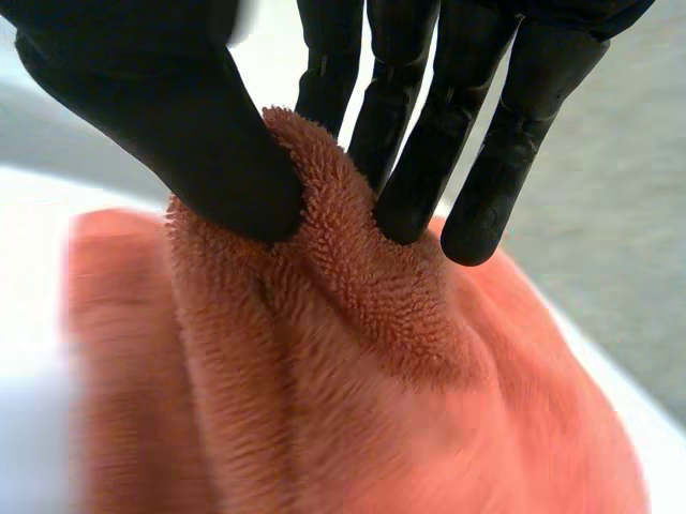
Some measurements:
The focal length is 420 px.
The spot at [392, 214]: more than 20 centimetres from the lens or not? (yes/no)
No.
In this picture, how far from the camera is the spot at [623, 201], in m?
1.914 metres.
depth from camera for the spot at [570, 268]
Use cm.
206.8 centimetres.
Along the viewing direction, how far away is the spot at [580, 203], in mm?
2054 millimetres.
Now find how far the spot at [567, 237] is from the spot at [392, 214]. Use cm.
226.9 centimetres.
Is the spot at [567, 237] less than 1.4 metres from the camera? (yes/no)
No.
